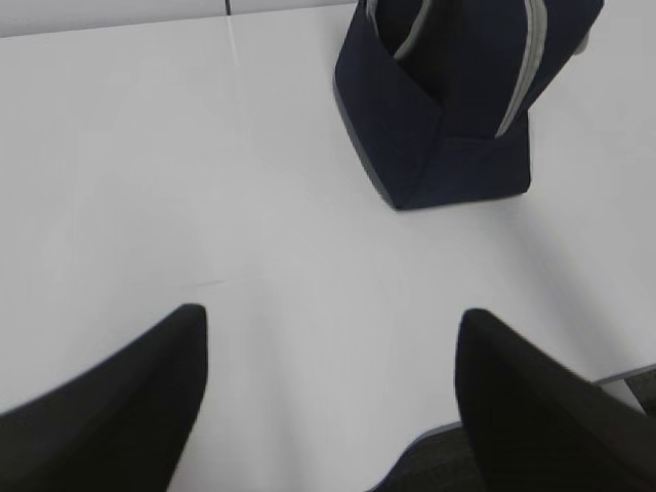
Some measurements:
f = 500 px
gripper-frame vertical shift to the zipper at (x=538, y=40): 7 centimeters up
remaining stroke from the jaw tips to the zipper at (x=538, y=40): 29 centimeters
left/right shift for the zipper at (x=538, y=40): 15 centimeters right
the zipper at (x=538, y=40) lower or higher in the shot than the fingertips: higher
